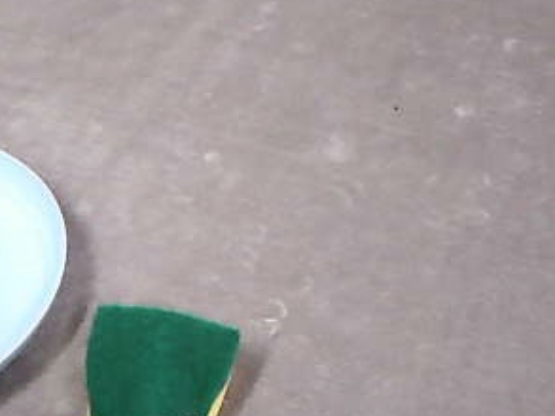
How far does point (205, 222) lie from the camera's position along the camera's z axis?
46.7 centimetres

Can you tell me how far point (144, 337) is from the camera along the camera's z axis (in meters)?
0.362

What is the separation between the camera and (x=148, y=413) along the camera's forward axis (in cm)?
33.6

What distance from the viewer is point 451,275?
0.449 meters

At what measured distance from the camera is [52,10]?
0.610 m

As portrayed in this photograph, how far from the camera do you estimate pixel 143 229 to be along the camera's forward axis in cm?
45.9

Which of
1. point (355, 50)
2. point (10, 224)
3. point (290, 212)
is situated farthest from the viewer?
point (355, 50)

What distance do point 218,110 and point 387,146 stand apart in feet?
0.345

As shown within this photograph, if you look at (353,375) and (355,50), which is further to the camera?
(355,50)

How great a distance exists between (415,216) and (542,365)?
0.108 meters

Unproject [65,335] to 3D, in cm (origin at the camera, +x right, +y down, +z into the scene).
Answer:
(-10.3, 6.2, 40.4)

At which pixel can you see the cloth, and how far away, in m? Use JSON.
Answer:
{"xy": [146, 381], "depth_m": 0.348}

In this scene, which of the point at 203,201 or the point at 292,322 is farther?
the point at 203,201

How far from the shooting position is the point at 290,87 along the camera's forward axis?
1.831 feet

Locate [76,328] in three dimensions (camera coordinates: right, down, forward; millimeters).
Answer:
(-98, 59, 408)

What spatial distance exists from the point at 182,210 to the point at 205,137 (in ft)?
0.214

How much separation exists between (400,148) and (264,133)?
8.1cm

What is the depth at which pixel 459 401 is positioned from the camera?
392mm
